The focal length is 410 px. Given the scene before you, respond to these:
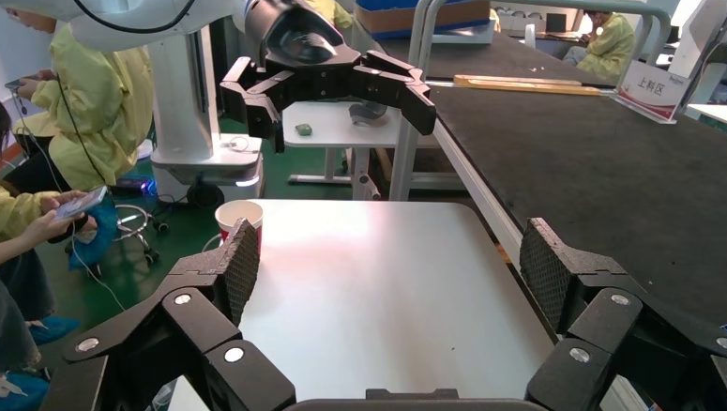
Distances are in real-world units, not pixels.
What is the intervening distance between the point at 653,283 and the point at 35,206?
4.416 ft

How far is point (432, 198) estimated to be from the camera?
50.72 inches

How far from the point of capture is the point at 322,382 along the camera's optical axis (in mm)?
568

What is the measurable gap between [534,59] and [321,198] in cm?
144.6

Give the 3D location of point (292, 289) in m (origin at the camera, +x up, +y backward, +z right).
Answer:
(-0.149, -0.724, -0.126)

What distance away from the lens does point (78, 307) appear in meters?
1.625

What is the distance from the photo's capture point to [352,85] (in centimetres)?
32.7

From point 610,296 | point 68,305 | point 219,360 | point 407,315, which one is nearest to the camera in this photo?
point 219,360

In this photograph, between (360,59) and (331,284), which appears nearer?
(360,59)

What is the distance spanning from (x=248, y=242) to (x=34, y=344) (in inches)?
52.63

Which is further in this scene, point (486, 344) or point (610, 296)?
point (486, 344)

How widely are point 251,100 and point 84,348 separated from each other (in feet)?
0.653

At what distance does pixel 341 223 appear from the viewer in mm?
895

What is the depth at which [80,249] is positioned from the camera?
162.3 centimetres

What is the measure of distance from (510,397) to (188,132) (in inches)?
77.18

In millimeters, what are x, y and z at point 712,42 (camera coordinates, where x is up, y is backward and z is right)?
(1060, -2655, 2271)

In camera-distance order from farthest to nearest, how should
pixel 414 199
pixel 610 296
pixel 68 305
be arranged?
pixel 68 305
pixel 414 199
pixel 610 296

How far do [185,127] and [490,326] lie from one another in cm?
185.8

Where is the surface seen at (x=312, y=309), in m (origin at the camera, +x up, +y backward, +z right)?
(-0.174, -0.686, -0.085)

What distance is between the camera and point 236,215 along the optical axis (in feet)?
2.374

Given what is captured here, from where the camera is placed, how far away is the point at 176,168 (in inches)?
83.68

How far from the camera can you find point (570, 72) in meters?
1.292

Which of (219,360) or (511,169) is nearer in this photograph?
(219,360)
